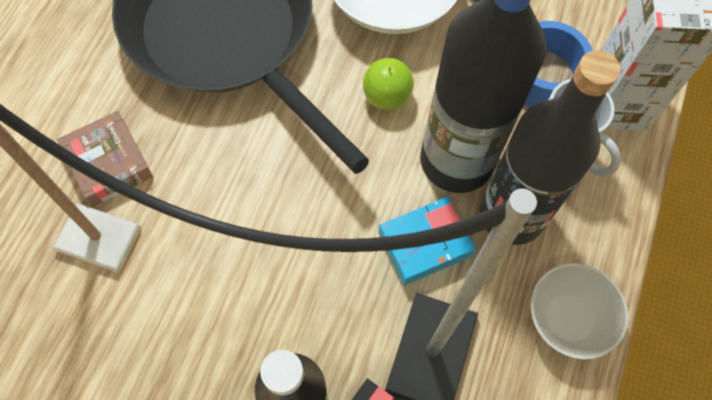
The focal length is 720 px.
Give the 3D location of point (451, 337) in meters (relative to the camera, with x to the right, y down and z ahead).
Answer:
(0.099, 0.143, 0.749)

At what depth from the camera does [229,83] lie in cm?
87.3

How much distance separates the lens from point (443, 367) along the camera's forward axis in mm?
737

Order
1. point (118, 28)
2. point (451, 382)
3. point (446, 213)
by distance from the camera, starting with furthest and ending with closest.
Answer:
1. point (118, 28)
2. point (446, 213)
3. point (451, 382)

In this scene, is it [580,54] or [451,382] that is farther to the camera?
[580,54]

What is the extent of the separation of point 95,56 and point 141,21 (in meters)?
0.07

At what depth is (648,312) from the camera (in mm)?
1504

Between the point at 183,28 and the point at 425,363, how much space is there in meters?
0.51

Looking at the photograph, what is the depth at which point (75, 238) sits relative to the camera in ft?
2.57

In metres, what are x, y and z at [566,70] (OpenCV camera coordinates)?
(0.260, -0.161, 0.893)

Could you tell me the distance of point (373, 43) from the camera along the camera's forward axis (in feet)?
2.96

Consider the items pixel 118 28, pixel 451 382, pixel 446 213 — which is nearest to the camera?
pixel 451 382

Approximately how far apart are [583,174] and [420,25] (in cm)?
30.0

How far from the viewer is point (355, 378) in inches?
29.38

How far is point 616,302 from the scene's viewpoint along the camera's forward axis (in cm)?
75.5

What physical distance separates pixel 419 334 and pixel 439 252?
3.52 inches

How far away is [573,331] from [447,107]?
0.921 feet

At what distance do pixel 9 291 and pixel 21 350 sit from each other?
0.07m

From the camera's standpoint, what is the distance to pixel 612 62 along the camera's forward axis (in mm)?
542

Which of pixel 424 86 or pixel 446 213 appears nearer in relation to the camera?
pixel 446 213

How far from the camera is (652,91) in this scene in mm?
781

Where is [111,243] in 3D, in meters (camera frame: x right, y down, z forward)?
(-0.265, 0.047, 0.782)

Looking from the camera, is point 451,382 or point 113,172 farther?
point 113,172
